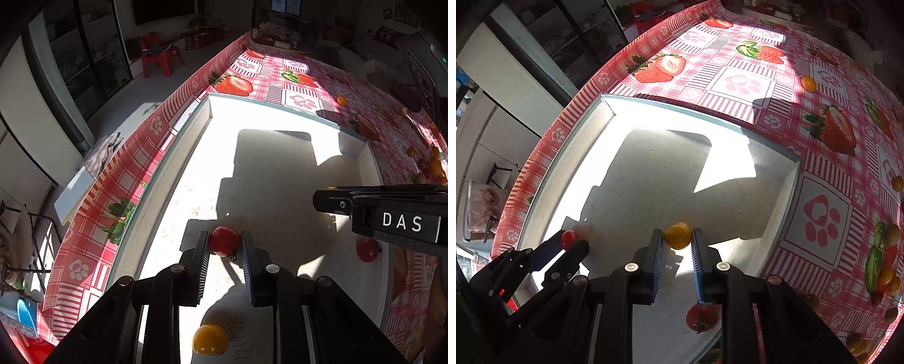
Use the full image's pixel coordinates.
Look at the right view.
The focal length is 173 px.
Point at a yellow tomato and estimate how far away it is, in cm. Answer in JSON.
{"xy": [677, 236], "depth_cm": 11.7}
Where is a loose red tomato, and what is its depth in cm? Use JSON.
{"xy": [702, 318], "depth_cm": 9.1}
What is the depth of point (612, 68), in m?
0.18
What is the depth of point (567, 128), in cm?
17.1
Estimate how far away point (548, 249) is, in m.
0.12
